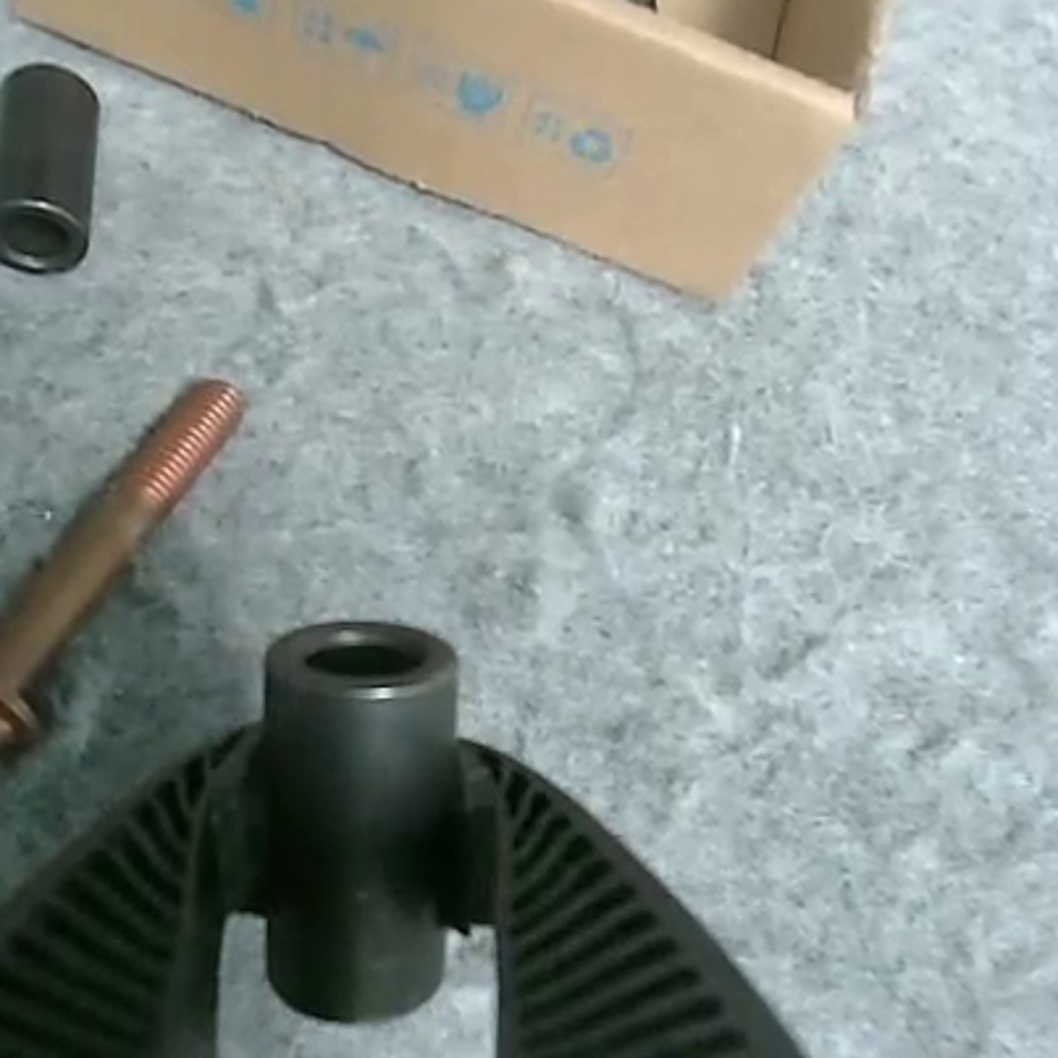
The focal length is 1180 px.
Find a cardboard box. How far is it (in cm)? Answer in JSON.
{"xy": [444, 82], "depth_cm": 21.0}
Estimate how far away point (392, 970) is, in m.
0.12
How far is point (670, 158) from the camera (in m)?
0.21
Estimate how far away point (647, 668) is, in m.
0.20
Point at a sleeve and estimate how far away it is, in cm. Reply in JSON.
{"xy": [360, 830], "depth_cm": 11.7}
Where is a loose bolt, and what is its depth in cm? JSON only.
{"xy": [80, 571], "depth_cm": 17.4}
